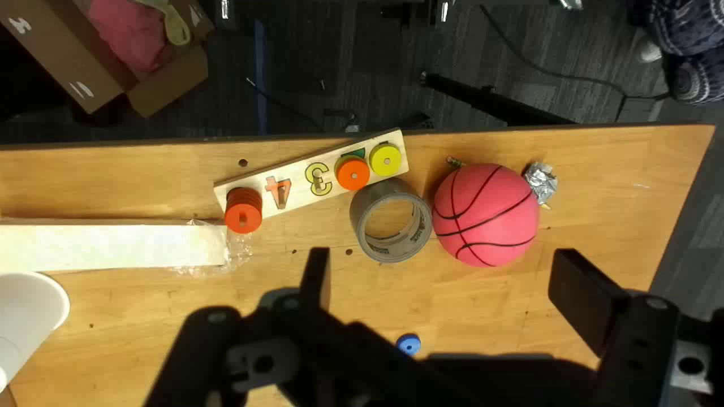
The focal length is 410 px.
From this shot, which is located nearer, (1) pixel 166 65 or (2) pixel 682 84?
(2) pixel 682 84

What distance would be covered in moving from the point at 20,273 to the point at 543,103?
5.120 feet

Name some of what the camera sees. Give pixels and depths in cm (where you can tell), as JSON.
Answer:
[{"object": "pink-red ball", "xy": [487, 215], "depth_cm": 43.7}, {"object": "grey tape roll", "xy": [389, 220], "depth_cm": 52.5}, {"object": "blue ring", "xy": [408, 343]}]

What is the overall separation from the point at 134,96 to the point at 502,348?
3.338 feet

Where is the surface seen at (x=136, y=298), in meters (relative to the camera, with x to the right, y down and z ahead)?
(-0.269, 0.109, 0.492)

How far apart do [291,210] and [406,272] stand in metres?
0.186

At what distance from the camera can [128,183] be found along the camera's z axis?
0.433 meters

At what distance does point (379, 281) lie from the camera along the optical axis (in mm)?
562

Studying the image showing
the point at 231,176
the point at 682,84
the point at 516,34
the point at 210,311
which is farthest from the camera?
the point at 516,34

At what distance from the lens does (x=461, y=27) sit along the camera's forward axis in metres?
1.321

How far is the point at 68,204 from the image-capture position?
42.9cm

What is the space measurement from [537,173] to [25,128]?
53.81 inches

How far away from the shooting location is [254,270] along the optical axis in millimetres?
511

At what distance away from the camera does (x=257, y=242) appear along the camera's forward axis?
19.51 inches

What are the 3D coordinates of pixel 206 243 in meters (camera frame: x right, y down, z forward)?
(-0.175, 0.042, 0.462)

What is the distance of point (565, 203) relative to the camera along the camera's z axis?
57.7 cm

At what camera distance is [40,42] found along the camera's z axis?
87.5 cm
